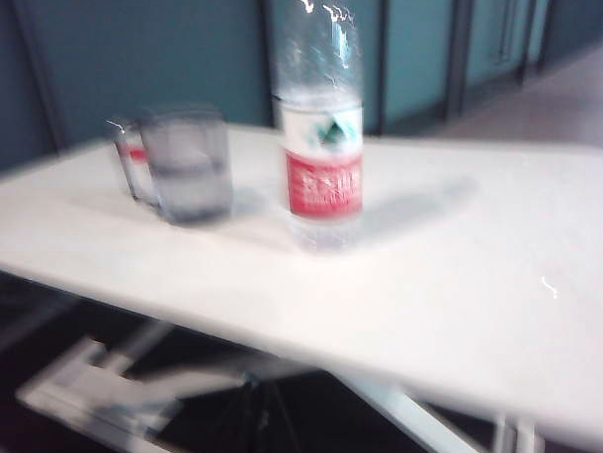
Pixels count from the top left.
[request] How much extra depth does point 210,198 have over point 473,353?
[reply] ~165 millimetres.
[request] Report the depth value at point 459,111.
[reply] ~3475 millimetres.
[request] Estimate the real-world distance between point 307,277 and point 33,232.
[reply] ~285 millimetres.
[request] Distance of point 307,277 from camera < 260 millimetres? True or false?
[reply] False.
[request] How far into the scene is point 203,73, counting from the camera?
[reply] ~1672 millimetres.
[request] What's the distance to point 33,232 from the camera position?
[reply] ~441 millimetres.
